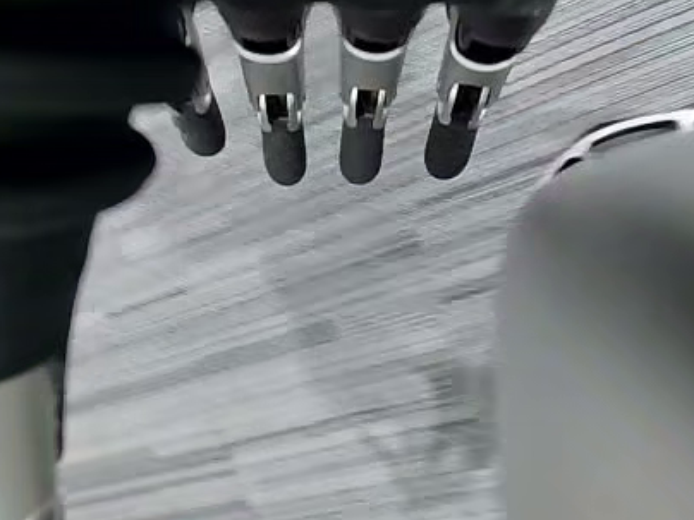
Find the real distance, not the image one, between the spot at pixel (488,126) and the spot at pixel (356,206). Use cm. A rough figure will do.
17 cm
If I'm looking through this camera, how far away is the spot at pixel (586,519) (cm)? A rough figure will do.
16 cm
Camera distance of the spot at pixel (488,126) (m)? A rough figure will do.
0.57 m
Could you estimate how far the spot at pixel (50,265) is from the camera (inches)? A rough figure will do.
2 in
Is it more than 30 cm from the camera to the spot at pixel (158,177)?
Yep
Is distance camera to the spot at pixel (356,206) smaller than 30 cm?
Nope
